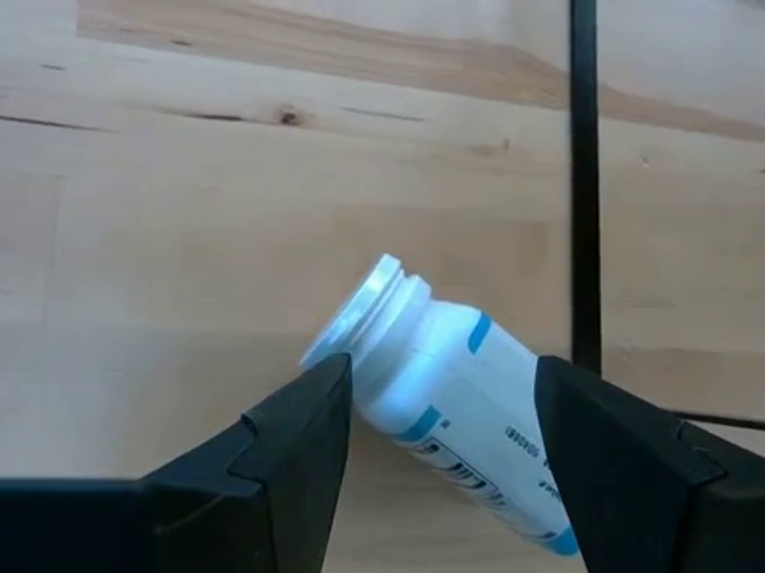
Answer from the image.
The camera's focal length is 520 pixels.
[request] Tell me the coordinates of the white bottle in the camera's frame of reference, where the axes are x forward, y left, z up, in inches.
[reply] (4.7, -0.3, -0.7)
